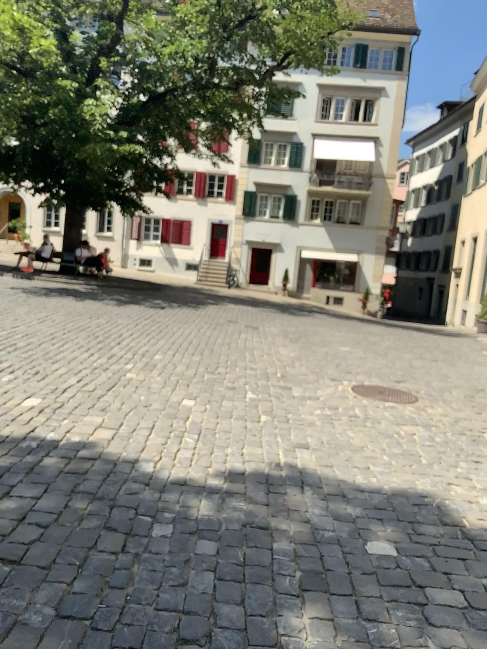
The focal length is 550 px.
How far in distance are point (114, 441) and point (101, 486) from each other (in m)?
0.76

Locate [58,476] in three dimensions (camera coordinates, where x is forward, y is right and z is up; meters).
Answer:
(3.38, -1.15, -0.95)

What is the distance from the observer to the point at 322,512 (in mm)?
3322

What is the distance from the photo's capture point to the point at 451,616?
2.45 meters

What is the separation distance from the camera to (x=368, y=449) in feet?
14.7

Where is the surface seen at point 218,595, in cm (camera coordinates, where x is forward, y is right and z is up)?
(242, -12, -121)

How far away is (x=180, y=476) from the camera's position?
360 centimetres

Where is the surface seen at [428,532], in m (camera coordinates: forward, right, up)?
(3.20, 1.08, -1.23)

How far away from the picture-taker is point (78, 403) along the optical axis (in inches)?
187

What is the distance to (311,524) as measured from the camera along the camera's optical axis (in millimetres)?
3152

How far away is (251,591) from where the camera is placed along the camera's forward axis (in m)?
2.48

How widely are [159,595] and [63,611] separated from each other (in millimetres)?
400

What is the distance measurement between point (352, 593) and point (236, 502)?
97 cm

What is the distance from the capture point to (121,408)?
15.7 feet

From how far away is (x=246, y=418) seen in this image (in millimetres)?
4898

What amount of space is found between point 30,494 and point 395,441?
2975 mm
